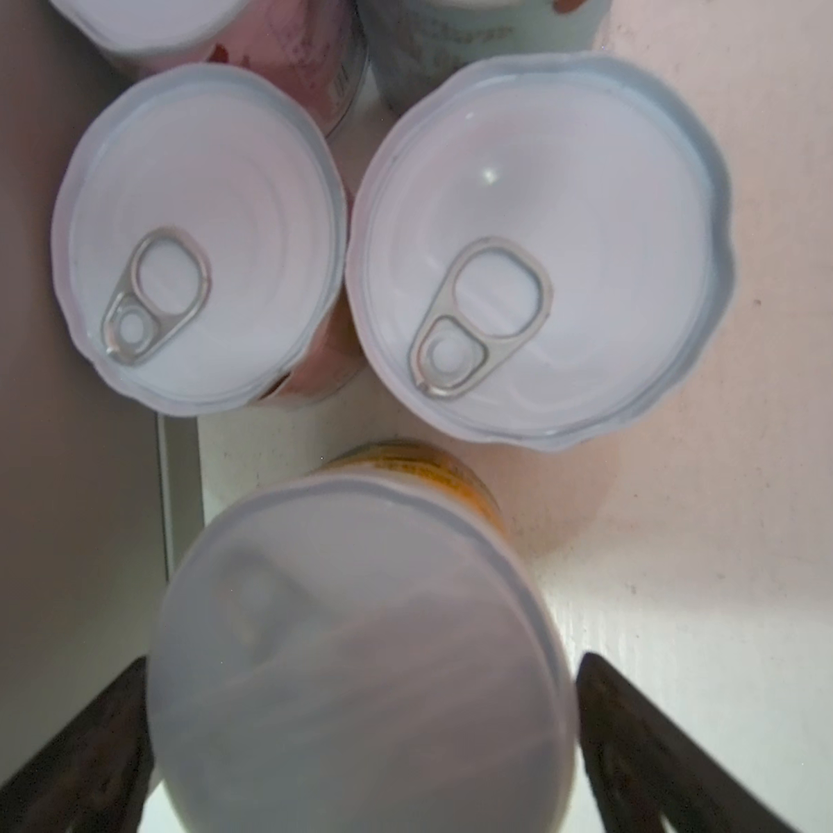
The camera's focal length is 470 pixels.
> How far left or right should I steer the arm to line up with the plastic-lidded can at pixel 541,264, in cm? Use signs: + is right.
+3.7
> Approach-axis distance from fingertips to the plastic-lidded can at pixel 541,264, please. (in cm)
3.3
